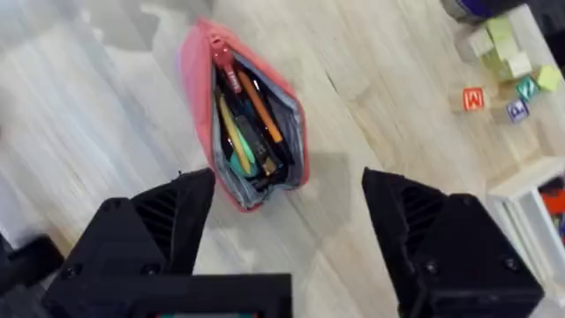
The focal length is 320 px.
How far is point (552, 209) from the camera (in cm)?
45.0
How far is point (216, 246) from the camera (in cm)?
42.8
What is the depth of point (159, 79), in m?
0.408
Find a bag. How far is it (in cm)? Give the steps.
Pixel: (213, 49)
Endpoints: (200, 20), (281, 188)
Size in the image = √((281 - 200)² + (188 - 20)²) = 187 px
True size ≈ 20.7 cm
Depth = focal length · true size / size in the image = 320 · 20.7 / 187 = 35.4 cm
